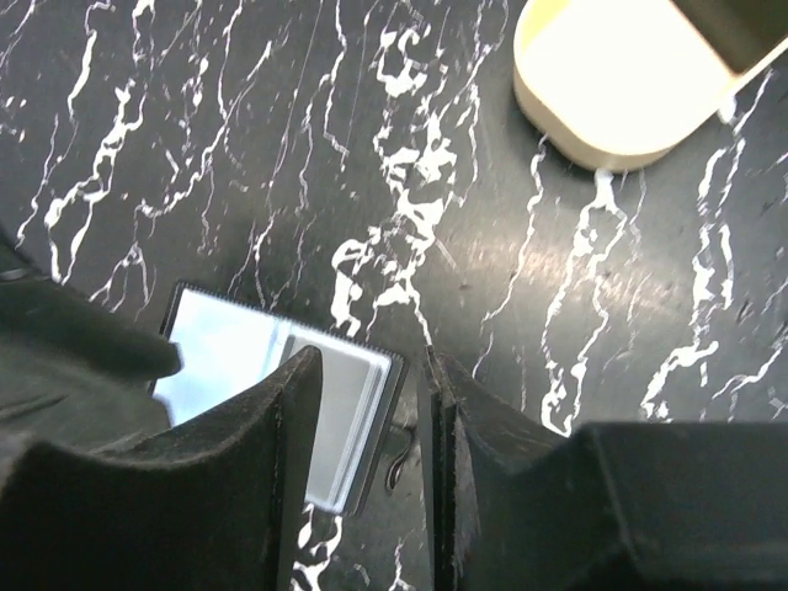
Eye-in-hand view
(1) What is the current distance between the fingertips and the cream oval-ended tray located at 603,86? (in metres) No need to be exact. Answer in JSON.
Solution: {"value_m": 0.22}
